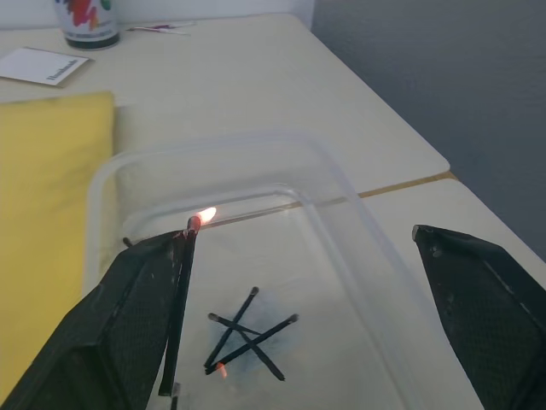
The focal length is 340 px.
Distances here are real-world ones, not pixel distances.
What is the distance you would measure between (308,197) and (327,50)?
11.77 inches

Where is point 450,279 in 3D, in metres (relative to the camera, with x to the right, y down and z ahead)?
(0.045, 0.020, 0.084)

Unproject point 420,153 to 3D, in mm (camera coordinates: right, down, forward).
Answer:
(136, -44, 306)

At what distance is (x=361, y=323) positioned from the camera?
18.1 cm

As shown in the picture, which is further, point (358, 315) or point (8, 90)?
point (8, 90)

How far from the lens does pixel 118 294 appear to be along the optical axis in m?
0.064

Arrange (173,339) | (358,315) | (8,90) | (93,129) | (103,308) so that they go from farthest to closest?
(8,90), (93,129), (358,315), (173,339), (103,308)

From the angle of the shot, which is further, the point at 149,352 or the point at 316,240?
the point at 316,240

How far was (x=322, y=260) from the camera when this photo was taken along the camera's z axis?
208 mm

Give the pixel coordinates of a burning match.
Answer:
(181,299)

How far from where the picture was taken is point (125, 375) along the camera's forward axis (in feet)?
0.207

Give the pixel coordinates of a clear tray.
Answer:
(257, 141)

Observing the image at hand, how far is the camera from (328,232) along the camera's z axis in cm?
21.6

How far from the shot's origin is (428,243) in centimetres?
9.6

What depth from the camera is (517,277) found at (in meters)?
0.067

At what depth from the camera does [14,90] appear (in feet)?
1.063

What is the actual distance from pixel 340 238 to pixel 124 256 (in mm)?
154

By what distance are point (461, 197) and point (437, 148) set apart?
0.356ft

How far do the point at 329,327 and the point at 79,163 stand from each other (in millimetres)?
207
